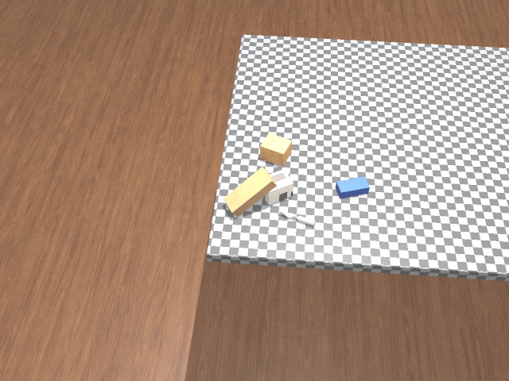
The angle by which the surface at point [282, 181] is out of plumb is 89°.
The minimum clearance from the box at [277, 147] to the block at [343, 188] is 138 mm.
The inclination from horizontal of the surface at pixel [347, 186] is 0°.
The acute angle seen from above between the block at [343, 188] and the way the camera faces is 77°.
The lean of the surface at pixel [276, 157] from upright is 0°.
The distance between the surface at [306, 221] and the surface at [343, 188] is 124 mm.
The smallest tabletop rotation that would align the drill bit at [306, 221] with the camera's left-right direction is 23°.
